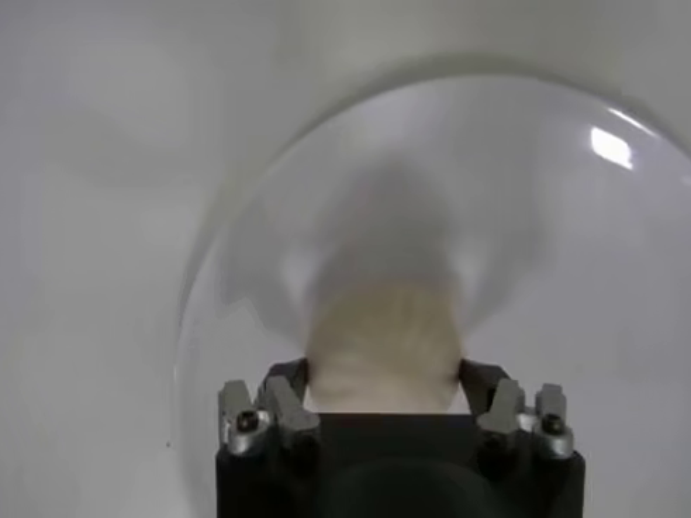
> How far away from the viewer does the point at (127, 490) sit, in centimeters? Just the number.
24.3
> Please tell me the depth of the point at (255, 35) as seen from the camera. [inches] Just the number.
9.7
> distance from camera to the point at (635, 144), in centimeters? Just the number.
22.1
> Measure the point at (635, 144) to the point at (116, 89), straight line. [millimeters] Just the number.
266
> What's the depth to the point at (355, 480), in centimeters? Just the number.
12.6
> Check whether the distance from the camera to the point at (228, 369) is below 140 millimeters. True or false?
False.
